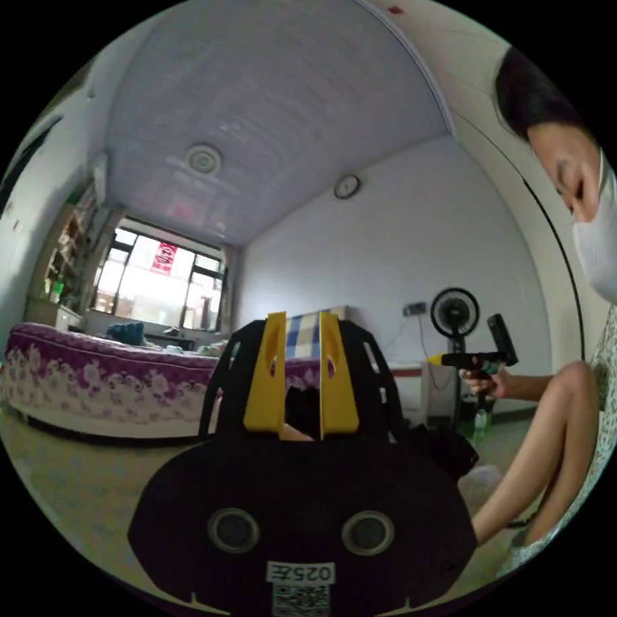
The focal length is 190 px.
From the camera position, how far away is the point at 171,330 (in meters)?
2.77

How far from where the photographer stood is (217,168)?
2.12m

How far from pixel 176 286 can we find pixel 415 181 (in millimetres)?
4193

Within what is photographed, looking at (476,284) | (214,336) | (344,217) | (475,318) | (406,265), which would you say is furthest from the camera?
(214,336)

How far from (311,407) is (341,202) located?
7.897 ft

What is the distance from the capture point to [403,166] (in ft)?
5.67

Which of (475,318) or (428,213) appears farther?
(428,213)

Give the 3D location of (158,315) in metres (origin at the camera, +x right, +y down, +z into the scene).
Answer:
(-2.769, 0.110, 2.834)

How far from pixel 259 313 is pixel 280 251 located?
1.05 metres

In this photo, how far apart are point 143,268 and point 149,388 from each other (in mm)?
3338

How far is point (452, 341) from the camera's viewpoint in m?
0.83

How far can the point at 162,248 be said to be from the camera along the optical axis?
3025mm

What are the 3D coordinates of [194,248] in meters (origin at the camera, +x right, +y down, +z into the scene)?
(-2.395, -1.269, 3.448)

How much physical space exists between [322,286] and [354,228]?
78.6 cm

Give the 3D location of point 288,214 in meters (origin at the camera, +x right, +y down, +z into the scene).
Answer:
(-0.342, -1.632, 3.051)

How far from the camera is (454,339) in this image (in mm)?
813

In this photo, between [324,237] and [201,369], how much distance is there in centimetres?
208.9

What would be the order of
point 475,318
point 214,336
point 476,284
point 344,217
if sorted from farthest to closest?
point 214,336, point 344,217, point 476,284, point 475,318

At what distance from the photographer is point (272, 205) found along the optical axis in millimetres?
2909

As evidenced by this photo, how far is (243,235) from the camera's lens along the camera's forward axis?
3611 mm

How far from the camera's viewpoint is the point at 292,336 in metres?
2.21

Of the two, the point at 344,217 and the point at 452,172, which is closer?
the point at 452,172

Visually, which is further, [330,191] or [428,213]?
[330,191]
